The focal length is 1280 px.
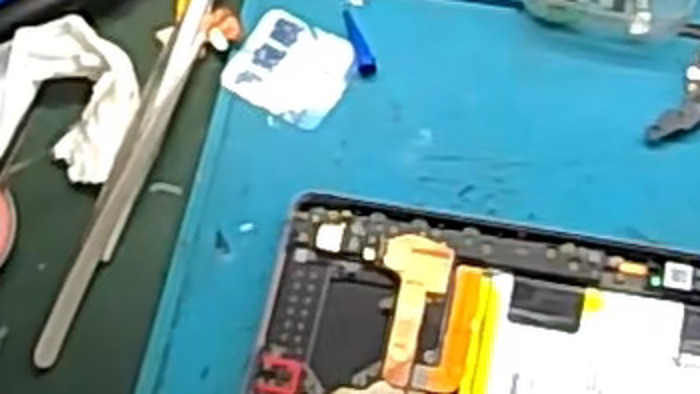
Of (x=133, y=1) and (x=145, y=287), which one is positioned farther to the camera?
(x=133, y=1)

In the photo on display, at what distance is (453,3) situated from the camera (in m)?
0.459

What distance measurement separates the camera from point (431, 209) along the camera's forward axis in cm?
42.5

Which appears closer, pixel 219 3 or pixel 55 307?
pixel 55 307

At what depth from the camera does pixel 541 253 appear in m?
0.413

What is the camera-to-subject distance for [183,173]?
443 mm

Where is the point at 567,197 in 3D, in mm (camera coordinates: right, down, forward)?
(73, 0, 426)

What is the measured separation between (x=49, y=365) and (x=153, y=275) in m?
0.044

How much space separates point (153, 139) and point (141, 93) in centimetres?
1.8

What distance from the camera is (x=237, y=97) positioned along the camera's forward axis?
452 millimetres

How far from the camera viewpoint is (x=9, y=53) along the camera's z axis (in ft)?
1.499

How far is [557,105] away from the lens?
1.442 feet

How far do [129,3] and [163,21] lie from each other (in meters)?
0.015

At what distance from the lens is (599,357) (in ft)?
1.299

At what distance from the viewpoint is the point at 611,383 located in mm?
391

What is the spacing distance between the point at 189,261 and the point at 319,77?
0.264 ft

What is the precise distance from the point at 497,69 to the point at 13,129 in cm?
16.9

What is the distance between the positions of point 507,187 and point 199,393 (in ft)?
0.401

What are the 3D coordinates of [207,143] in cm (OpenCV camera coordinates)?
(-4.9, -1.8, 44.6)

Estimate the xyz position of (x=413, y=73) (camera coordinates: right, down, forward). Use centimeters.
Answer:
(2.2, -4.3, 45.1)
